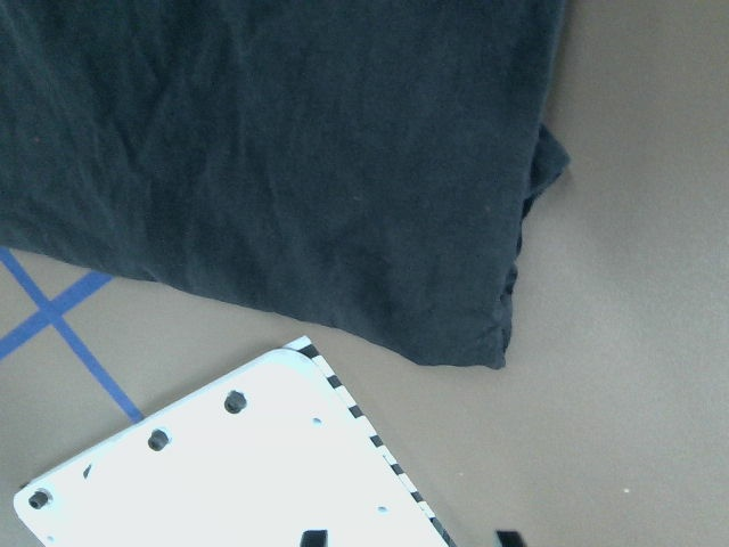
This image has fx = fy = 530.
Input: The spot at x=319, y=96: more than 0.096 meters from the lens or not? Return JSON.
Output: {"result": true}
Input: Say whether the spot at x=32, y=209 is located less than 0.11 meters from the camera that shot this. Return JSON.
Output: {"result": false}
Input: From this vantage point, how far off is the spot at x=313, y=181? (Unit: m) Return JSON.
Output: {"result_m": 0.221}
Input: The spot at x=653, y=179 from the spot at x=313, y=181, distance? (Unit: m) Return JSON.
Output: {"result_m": 0.132}
